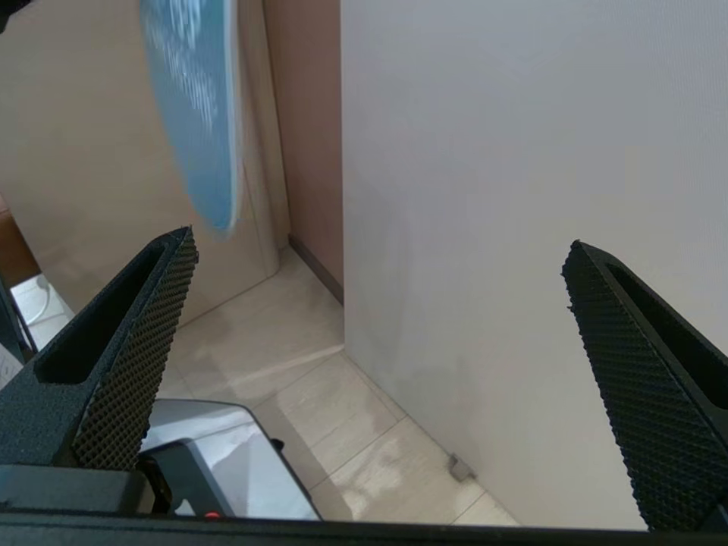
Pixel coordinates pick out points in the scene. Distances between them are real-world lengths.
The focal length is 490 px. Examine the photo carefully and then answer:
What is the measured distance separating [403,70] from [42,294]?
3.356ft

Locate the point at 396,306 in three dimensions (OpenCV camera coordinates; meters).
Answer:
(0.047, 0.051, 0.743)

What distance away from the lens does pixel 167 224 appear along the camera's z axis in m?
0.882

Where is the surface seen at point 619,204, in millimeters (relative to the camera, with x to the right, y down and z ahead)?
(187, -51, 373)

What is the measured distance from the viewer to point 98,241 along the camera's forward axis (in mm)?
810

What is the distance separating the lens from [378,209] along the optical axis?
0.638 meters

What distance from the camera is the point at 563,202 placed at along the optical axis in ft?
1.344

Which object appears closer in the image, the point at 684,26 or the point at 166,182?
the point at 684,26

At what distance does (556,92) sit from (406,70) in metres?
0.156

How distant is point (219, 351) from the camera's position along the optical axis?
1.051 m

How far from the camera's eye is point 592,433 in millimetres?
550

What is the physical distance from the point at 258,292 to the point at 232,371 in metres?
0.197

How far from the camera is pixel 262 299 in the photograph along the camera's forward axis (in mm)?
1115

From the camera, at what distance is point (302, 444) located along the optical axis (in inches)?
36.12

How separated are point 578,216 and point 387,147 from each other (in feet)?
0.752

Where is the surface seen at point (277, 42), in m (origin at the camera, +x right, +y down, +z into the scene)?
(-0.145, -0.378, 0.797)

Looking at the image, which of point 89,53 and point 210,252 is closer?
point 89,53

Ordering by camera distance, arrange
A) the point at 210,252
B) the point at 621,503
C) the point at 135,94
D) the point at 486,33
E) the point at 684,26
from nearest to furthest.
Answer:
the point at 684,26 → the point at 486,33 → the point at 621,503 → the point at 135,94 → the point at 210,252

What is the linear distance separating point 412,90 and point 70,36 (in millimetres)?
461

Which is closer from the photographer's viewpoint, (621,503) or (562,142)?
(562,142)

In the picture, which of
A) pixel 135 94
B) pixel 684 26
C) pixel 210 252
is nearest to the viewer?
pixel 684 26

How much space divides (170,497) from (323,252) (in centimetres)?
56.7

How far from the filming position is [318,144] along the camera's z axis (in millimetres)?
854
